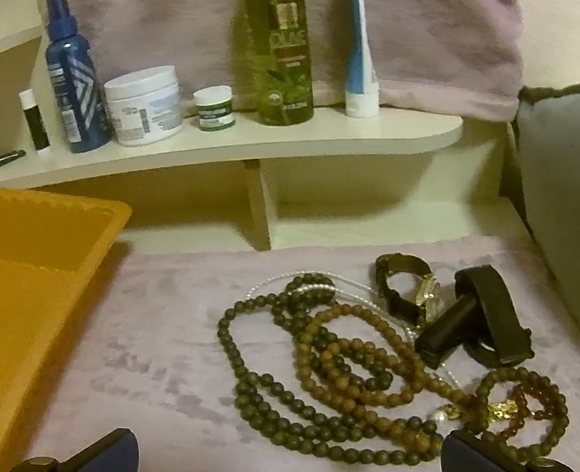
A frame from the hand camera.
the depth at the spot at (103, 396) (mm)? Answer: 277 mm.
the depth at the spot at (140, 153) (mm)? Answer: 375 mm.
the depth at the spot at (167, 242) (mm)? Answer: 440 mm.
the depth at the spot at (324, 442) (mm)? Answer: 235 mm.
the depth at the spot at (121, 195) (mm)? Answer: 483 mm.
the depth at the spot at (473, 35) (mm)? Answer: 358 mm.
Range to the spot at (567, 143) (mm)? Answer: 300 mm.
